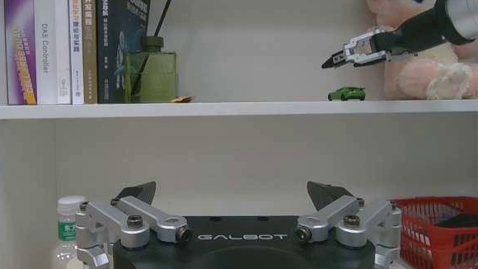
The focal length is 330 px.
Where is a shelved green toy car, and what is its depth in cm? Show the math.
Pixel: (346, 93)
Endpoints: (328, 94), (365, 94)
Size in the image = 365 - 328 = 37 px
Actual size ≈ 6.8 cm
Depth = focal length × actual size / size in the image = 330 × 6.8 / 37 = 60.6 cm
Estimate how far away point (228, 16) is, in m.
0.698
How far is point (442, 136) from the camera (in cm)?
76.0
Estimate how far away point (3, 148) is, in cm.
47.5
